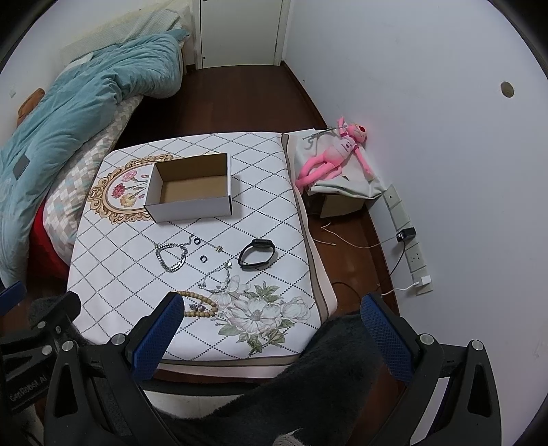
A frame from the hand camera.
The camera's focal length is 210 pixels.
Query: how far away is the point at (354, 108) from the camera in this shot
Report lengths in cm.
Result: 86.6
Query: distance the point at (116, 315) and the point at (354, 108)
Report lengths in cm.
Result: 120.1
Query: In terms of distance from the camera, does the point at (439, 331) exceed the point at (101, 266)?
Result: yes
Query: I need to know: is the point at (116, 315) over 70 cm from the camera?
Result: no
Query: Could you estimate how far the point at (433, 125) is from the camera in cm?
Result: 45.4
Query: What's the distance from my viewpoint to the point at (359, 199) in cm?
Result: 86.9
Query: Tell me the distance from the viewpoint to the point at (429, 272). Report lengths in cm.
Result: 58.2
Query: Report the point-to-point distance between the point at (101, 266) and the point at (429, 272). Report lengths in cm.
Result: 96.4
